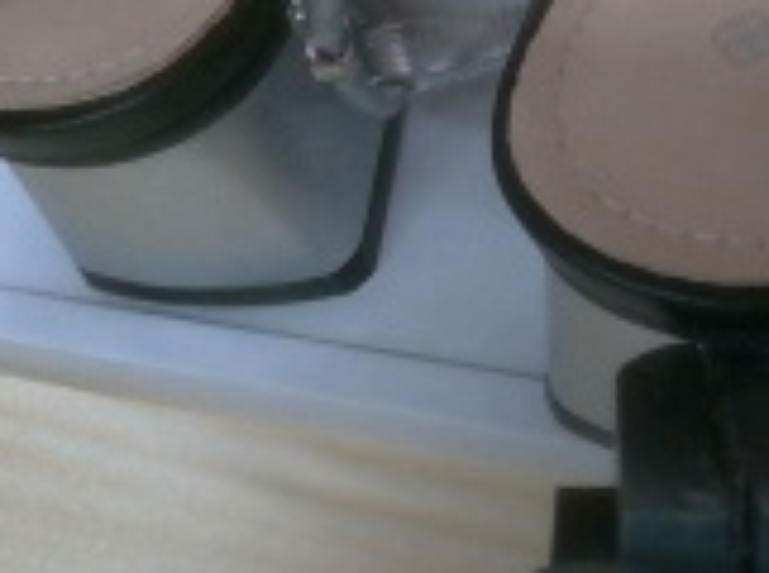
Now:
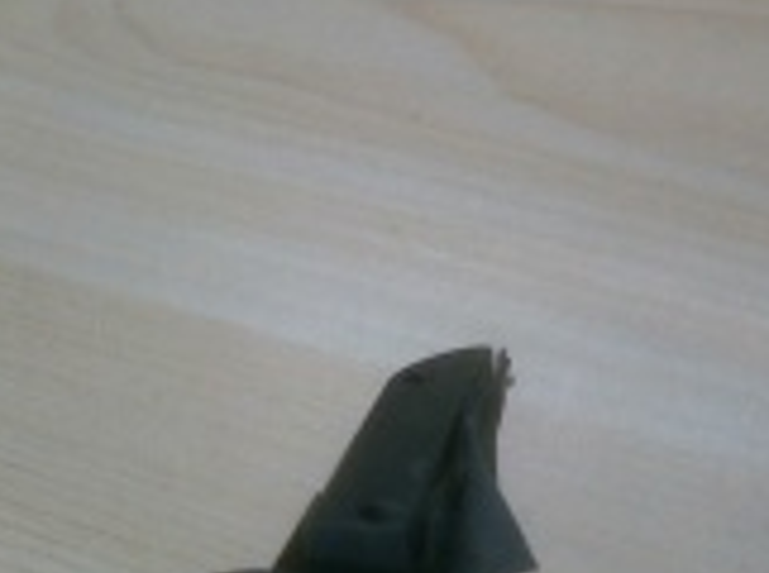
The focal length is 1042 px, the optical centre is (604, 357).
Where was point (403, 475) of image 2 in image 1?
on the gripper
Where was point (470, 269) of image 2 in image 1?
out of view
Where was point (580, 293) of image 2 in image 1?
out of view
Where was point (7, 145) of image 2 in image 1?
out of view
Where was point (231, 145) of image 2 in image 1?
out of view
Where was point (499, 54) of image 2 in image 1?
out of view
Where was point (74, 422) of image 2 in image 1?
out of view
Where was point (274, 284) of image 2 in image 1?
out of view
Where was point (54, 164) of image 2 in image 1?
out of view
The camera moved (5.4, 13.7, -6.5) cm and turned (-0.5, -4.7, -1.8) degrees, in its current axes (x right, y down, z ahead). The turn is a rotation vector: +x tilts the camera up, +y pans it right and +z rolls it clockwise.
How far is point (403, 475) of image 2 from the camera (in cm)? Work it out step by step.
Same point in image 1: it moves with the camera, so can't triangulate
Estimated depth ≈ 7.9 cm
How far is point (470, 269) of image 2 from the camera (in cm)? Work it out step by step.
Same point in image 1: out of view, so can't triangulate
Estimated depth ≈ 16.9 cm
